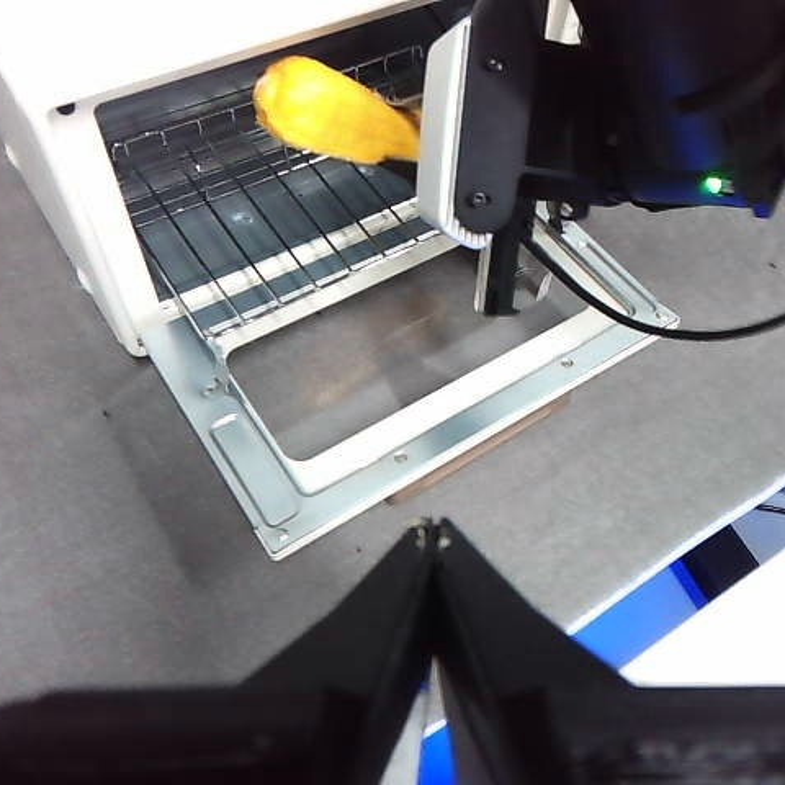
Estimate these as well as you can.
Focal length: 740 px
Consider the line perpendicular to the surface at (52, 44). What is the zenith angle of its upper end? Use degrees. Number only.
2
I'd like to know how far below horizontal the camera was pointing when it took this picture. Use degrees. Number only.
58
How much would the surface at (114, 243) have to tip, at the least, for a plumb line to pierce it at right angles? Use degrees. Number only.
88
